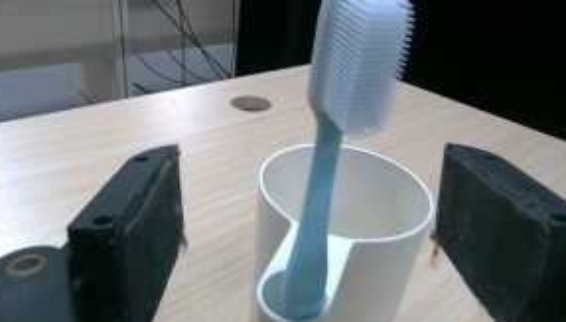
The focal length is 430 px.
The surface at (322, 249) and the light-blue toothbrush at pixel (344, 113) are 0.047 metres apart.
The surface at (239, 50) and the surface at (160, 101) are 0.986 metres apart.
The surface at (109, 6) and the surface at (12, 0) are 0.279 metres apart.
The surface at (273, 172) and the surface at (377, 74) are 0.129 metres apart.
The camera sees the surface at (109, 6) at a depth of 1.385 metres.
